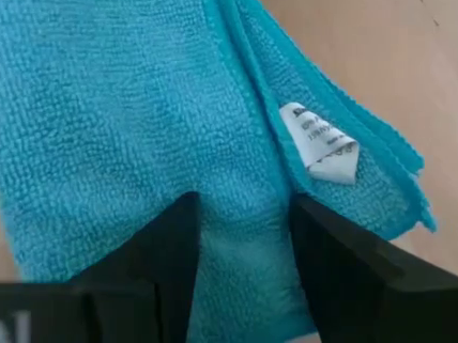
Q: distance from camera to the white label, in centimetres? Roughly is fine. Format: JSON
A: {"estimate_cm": 11}
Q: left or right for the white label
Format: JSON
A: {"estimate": "right"}
